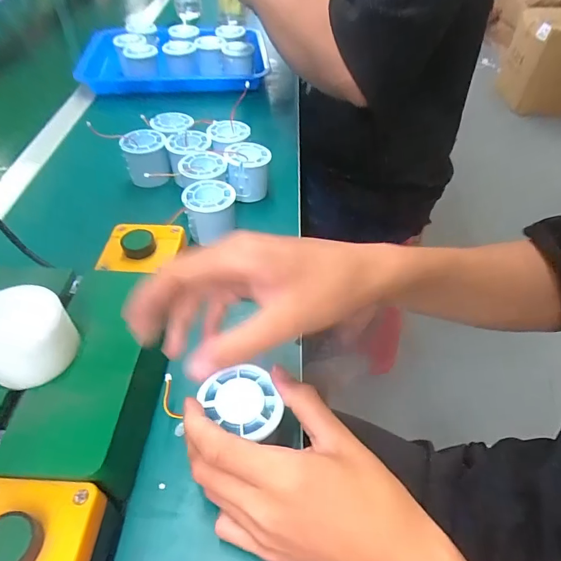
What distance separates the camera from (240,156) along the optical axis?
0.474 meters

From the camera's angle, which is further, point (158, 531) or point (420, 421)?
point (420, 421)

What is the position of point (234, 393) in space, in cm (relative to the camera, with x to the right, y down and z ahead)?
(-3.0, 7.5, 27.0)

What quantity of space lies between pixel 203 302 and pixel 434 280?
6.30 inches

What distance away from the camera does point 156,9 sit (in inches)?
75.44

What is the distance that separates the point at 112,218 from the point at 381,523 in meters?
0.597

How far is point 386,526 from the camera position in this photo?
22.1cm

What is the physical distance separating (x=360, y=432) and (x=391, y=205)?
1.372 feet

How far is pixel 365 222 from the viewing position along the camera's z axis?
0.769 m

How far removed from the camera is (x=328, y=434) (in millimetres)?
248

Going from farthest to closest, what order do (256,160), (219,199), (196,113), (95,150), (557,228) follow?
(196,113) → (95,150) → (256,160) → (219,199) → (557,228)

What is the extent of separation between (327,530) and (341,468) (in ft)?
0.103

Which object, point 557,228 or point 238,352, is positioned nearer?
point 238,352

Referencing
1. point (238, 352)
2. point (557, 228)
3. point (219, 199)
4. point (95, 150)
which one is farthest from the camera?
point (95, 150)

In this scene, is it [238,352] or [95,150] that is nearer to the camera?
[238,352]

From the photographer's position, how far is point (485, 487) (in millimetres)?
413

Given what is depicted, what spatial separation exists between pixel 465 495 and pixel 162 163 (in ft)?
1.646

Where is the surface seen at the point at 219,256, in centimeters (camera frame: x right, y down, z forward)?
(-3.5, -1.4, 23.3)

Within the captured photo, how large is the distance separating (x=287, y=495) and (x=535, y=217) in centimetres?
222.3

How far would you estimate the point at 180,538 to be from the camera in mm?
260

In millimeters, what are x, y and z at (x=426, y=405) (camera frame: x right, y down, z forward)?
(188, 161, 523)

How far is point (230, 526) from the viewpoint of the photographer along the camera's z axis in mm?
244

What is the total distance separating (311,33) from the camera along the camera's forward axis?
1.594ft
